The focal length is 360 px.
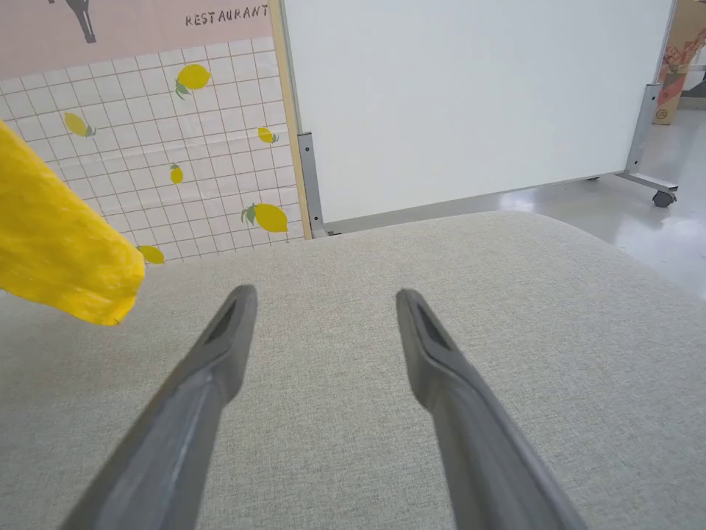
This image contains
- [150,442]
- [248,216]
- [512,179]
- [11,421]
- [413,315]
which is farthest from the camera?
[512,179]

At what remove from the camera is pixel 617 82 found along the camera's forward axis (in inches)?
48.07

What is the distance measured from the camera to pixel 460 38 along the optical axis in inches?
40.98

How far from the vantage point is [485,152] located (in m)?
1.235

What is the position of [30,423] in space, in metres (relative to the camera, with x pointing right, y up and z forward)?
(-0.239, -0.119, 0.241)

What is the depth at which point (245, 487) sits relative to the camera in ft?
0.676

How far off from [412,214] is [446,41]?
20.38 inches

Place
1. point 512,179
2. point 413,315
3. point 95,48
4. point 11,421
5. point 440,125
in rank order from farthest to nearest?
point 512,179
point 440,125
point 95,48
point 11,421
point 413,315

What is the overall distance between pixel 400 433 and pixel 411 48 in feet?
3.504

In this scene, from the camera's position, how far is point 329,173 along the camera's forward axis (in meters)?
1.141

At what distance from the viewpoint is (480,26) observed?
1039mm

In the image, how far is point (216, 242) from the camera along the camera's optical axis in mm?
971

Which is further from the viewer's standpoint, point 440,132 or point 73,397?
point 440,132

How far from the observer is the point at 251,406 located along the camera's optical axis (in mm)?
251

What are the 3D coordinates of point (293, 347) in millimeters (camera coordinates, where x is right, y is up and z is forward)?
(-49, -68, 299)

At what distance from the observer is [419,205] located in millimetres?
1277

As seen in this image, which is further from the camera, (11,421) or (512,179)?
(512,179)

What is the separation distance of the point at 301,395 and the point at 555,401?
17.0 centimetres

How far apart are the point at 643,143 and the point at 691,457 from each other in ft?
4.823

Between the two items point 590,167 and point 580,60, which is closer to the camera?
point 580,60

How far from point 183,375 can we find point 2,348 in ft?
1.302

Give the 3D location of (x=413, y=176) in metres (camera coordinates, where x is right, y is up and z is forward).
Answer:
(0.198, 0.289, 1.216)

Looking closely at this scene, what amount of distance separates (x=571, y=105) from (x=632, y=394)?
124.5cm
